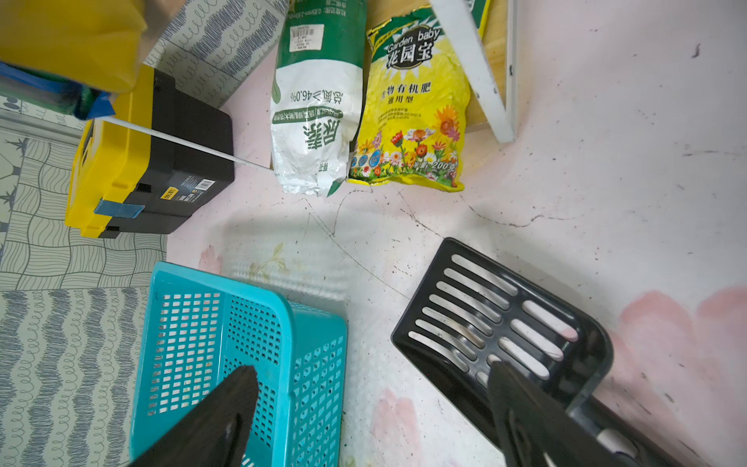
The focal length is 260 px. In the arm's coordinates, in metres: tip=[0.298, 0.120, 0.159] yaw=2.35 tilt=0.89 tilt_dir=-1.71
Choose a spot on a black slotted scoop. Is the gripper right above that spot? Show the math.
Black slotted scoop: pixel (485, 307)
Going straight down, the gripper lands at: (478, 330)
Offset right in the picture ≈ 0.006 m
Offset up in the picture ≈ 0.016 m
Picture right, in the arm's axes = (cos(yaw), sin(yaw)) = (cos(2.35), sin(2.35)) = (-0.703, 0.711)
Picture up, in the arm's axes = (-sin(yaw), cos(yaw)) = (-0.711, -0.703)
Move = offset right × picture right + offset up × picture up = 0.006 × (-0.703, 0.711) + 0.016 × (-0.711, -0.703) = (-0.016, -0.007) m
New position = tip + move = (0.298, 0.120) + (-0.016, -0.007) = (0.282, 0.113) m
Distance to move = √((-0.016)² + (-0.007)²) = 0.017 m
Lined up (within 0.02 m)? 0.017 < 0.02, so yes
